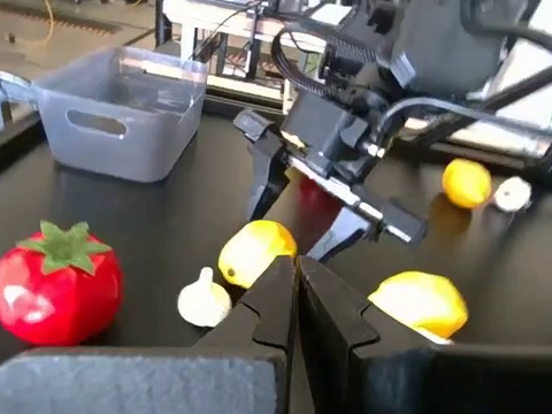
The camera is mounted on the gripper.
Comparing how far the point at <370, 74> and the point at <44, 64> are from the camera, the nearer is the point at <370, 74>.
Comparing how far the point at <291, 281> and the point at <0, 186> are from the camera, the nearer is the point at <291, 281>.
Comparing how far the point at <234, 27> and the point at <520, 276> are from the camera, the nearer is the point at <520, 276>.
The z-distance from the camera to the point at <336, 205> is 42.1 cm.
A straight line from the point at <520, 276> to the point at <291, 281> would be 38.5 cm long.
